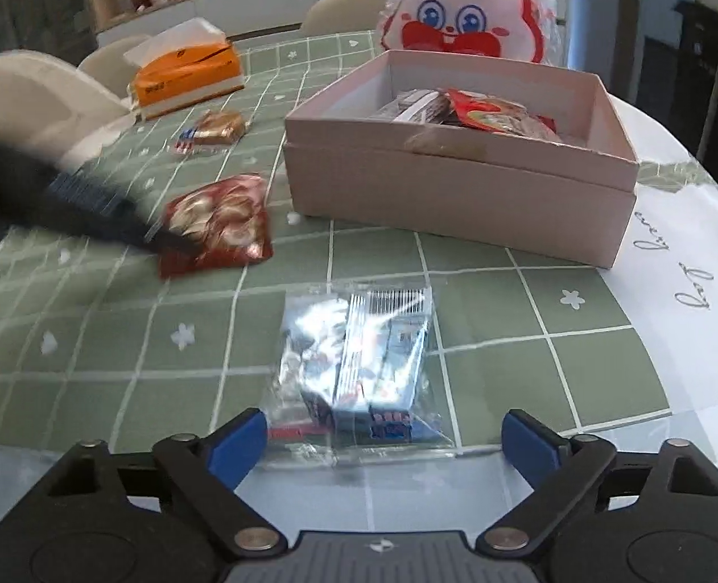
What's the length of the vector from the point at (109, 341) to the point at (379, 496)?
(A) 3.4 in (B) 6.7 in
B
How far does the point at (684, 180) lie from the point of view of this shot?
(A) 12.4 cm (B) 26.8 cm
B
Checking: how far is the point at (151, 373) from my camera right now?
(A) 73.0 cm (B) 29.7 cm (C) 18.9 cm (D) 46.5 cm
C
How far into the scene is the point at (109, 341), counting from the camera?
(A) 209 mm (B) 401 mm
A
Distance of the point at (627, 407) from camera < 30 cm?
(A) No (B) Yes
B
